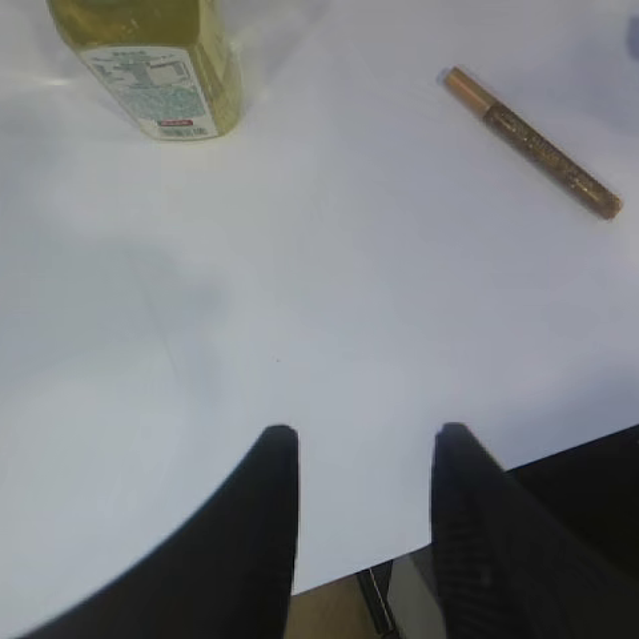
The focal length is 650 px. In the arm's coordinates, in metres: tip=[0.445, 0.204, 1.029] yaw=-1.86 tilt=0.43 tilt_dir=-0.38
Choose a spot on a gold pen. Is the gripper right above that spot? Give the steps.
Gold pen: at (483, 105)
Where the gripper would land: (340, 378)
Error right in the image: about 0.083 m
Error up in the image: about 0.160 m
Image right, in the arm's axes = (cos(yaw), sin(yaw)) = (cos(-1.86), sin(-1.86)) = (-0.285, -0.958)
Image up, in the arm's axes = (-sin(yaw), cos(yaw)) = (0.958, -0.285)
Move = error right * image right + error up * image up = 0.083 * (-0.285, -0.958) + 0.160 * (0.958, -0.285) = (0.130, -0.125) m
New position = tip + move = (0.445, 0.204) + (0.130, -0.125) = (0.575, 0.079) m
Length of the move = sqrt(0.130^2 + (-0.125)^2) = 0.180 m
Lined up (within 0.02 m)? 0.180 >= 0.02, so no
